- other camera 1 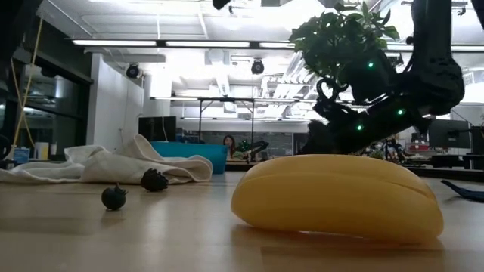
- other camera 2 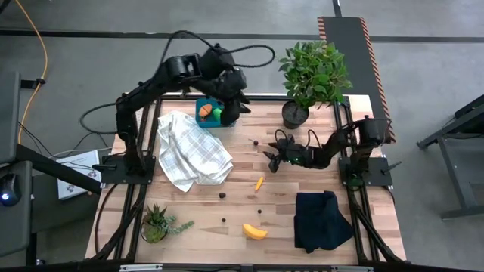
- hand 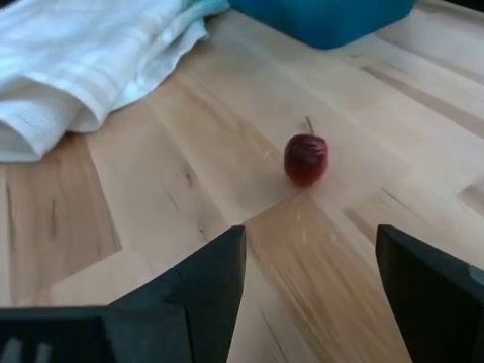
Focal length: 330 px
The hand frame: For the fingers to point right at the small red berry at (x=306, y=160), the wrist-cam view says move up.
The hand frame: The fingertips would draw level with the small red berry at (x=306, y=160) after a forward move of 4 centimetres.
